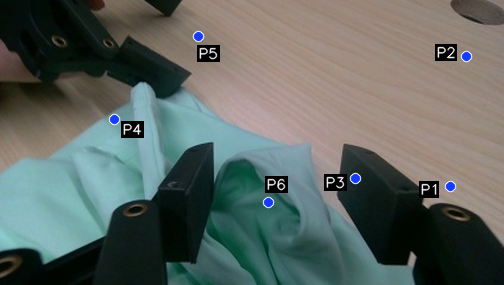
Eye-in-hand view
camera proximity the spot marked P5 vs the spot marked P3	The spot marked P3.
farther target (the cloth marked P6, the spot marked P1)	The spot marked P1.
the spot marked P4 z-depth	14.8 centimetres.
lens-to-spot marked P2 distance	20.2 centimetres.
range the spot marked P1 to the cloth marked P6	10.7 centimetres.
